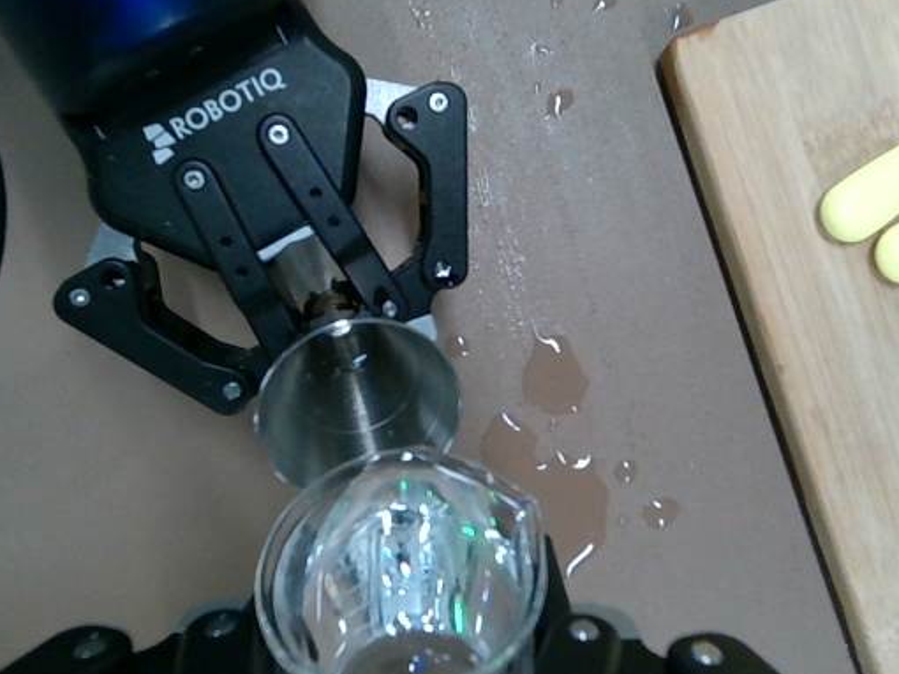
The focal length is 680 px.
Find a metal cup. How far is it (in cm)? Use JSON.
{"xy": [362, 389], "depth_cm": 17.4}
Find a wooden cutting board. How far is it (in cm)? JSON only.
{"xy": [792, 90], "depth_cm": 24.5}
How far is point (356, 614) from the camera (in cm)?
12.5
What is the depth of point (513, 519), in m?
0.139
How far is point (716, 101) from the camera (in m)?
0.246
